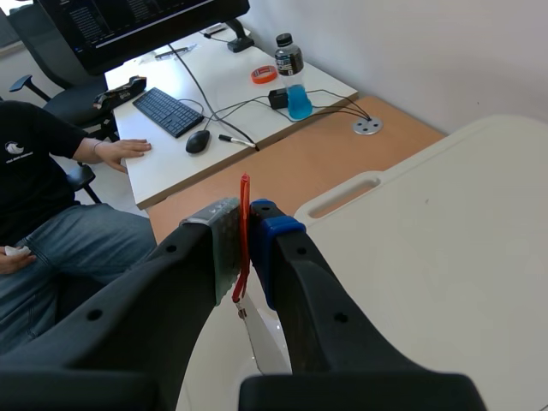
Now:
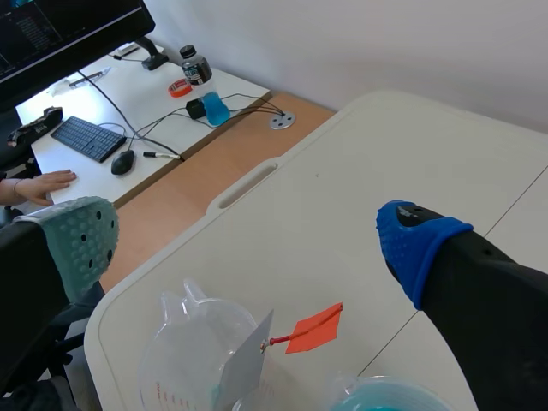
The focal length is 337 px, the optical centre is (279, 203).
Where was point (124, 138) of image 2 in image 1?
[202, 117]
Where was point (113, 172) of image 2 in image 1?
[187, 150]
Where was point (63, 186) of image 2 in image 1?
[138, 155]
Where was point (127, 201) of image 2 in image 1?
[196, 182]
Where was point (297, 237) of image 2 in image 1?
[398, 269]
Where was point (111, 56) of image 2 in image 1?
[202, 33]
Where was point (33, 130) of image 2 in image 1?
[118, 96]
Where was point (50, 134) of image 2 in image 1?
[132, 102]
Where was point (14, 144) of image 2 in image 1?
[99, 106]
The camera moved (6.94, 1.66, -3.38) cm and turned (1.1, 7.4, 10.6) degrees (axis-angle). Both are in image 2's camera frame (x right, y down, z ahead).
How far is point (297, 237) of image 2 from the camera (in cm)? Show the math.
In image 1: (398, 269)
Lens distortion: small
With the camera's turn undone = (398, 269) rotated by (-1.1, -7.4, -10.6) degrees = (362, 255)
Parallax in x = 362 - 297 = 65 px
Pixels from centre = 362 - 279 = 83 px
Depth = (focal length · move right - pixels from centre · move ahead) / parallax = (337 · 6.94 - 83 · (-3.38)) / 65 = (2338.78 - (-280.54)) / 65 = 2619.32 / 65 = 40.3 cm
